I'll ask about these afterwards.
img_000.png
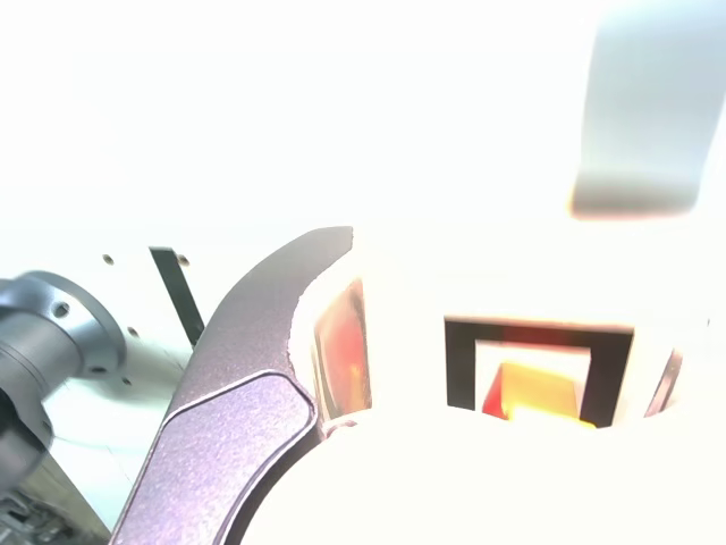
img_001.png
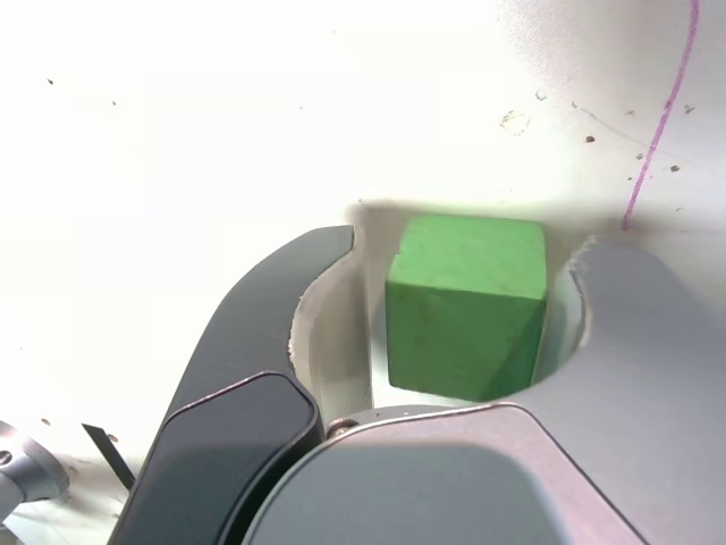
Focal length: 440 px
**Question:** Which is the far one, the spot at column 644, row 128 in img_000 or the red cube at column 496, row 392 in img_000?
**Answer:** red cube at column 496, row 392 in img_000

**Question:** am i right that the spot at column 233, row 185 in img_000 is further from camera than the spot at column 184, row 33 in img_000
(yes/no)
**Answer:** yes

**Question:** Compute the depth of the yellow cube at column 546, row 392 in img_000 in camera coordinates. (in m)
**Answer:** 0.242

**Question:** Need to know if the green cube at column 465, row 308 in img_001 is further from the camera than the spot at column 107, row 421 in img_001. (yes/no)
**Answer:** no

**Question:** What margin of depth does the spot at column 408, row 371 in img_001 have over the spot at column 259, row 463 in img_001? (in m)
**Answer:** 0.060

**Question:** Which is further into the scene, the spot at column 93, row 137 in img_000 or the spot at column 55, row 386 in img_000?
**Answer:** spot at column 55, row 386 in img_000

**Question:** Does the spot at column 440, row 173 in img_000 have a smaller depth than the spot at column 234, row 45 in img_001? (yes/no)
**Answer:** no

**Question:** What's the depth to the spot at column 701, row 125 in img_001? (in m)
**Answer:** 0.106

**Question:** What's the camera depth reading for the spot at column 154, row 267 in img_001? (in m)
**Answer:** 0.198

